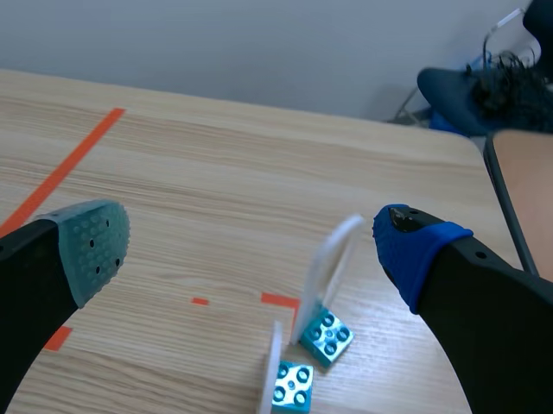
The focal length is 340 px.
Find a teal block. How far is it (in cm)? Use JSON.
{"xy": [295, 379], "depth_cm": 24.1}
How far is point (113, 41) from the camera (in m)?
0.99
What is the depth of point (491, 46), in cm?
131.4
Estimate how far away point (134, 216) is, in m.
0.36
